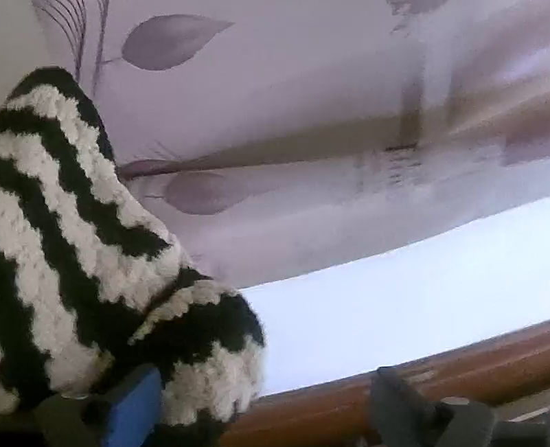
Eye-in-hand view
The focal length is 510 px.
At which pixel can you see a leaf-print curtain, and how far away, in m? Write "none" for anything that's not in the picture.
(345, 38), 0.432 m
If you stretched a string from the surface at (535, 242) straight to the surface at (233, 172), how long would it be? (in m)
0.573 m
